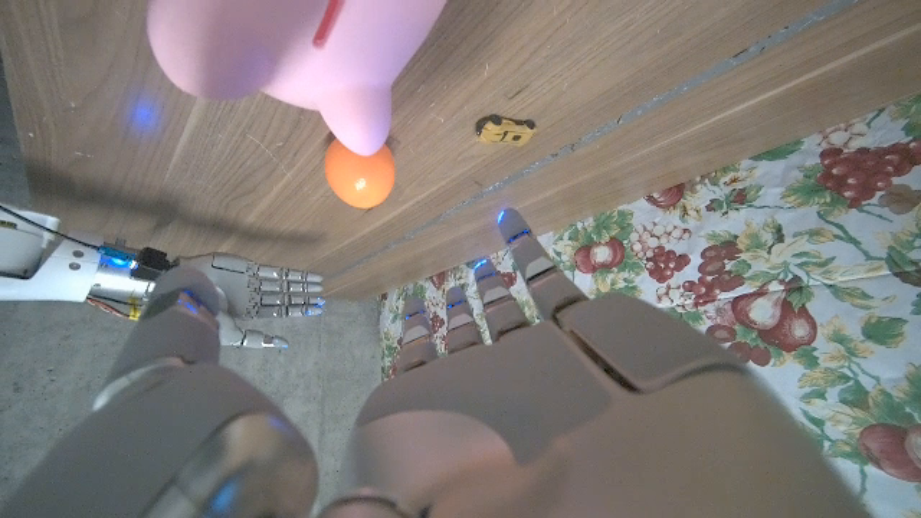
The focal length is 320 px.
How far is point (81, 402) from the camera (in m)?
0.640
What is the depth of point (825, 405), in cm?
41.1
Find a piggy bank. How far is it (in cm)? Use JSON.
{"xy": [288, 58], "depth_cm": 13.4}
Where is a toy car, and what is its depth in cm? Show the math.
Pixel: (502, 133)
Edges: (475, 127), (533, 132)
Apparent span = √((533 - 475)² + (132 - 127)²) = 58 px
Actual span ≈ 6.8 cm
Depth = focal length · actual span / apparent span = 320 · 6.8 / 58 = 37.5 cm
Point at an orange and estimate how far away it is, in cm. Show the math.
Pixel: (360, 171)
Edges: (326, 170), (393, 180)
Apparent span = √((393 - 326)² + (180 - 170)²) = 68 px
Actual span ≈ 6.9 cm
Depth = focal length · actual span / apparent span = 320 · 6.9 / 68 = 32.5 cm
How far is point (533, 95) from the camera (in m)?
0.333
